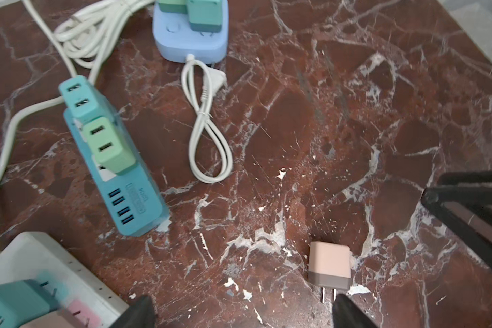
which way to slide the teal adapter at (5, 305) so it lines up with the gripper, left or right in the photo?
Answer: right
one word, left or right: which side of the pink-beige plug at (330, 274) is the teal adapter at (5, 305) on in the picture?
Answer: left
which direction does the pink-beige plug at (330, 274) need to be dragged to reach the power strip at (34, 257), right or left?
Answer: left
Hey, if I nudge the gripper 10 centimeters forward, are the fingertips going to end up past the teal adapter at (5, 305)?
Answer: Yes
